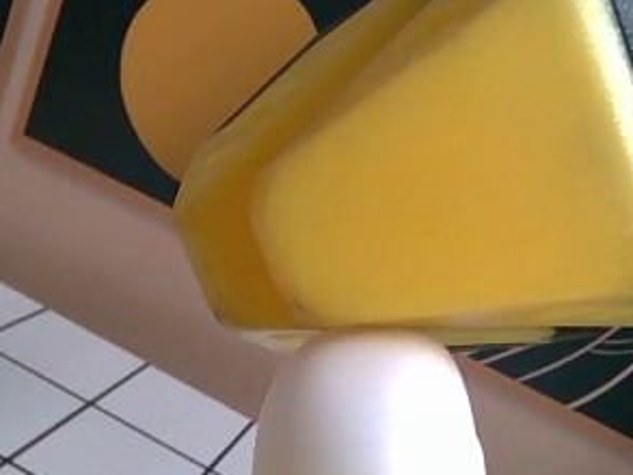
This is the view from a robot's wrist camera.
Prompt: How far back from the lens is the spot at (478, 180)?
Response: 3.1 in from the camera.

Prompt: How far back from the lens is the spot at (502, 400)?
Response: 27.5 in from the camera.

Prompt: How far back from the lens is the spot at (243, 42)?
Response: 27.9 in from the camera.

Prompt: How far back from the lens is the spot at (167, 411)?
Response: 25.7 in from the camera.

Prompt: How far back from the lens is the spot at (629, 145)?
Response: 3.1 in from the camera.

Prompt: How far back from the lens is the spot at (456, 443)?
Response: 2.9 in from the camera.

